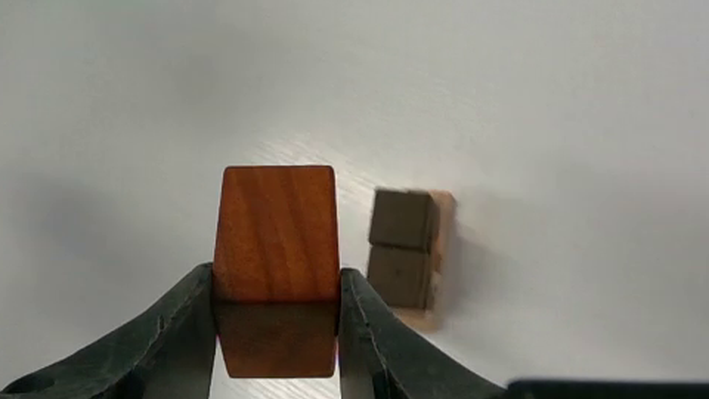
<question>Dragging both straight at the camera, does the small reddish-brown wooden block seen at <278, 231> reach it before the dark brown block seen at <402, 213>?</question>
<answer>Yes</answer>
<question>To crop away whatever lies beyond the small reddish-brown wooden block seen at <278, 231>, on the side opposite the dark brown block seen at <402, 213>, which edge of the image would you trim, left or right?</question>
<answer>Left</answer>
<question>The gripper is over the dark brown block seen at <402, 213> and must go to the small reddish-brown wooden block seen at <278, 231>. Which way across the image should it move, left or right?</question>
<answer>Left</answer>
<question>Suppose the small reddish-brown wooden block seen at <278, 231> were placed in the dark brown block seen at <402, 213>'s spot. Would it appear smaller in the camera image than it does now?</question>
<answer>Yes</answer>
